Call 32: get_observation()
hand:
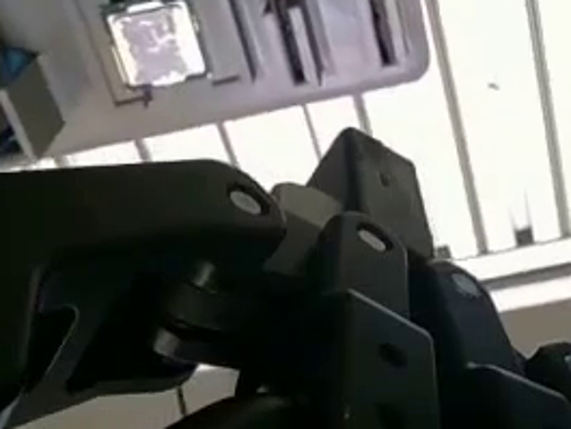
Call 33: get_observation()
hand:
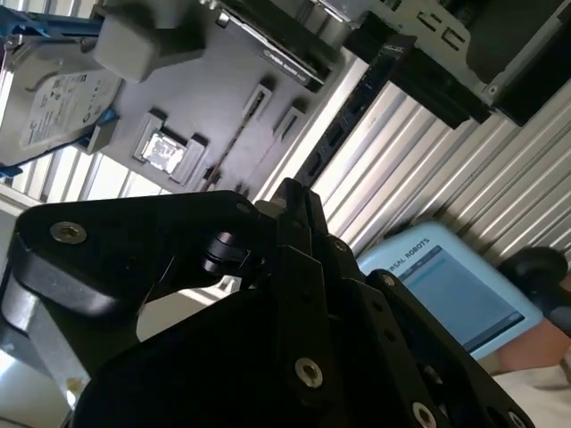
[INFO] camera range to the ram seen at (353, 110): 14.6 centimeters
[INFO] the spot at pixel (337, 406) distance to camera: 6.2 centimeters
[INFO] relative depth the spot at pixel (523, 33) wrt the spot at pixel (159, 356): 12.4 centimeters
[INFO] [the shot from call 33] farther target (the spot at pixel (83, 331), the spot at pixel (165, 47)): The spot at pixel (165, 47)
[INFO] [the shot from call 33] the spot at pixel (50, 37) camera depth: 20.8 centimeters
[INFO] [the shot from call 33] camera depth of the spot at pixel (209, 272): 10.4 centimeters
